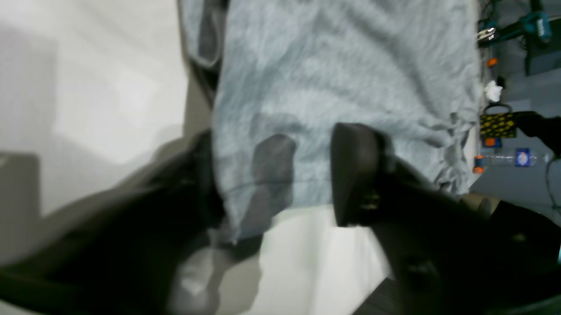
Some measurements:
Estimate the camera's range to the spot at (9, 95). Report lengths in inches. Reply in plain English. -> In this image, the depth of the spot at (9, 95) is roughly 2.8 in.
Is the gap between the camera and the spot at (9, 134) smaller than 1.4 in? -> no
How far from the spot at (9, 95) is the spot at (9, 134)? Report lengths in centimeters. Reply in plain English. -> The 3D distance between the spot at (9, 134) and the spot at (9, 95) comes to 1.2 cm.
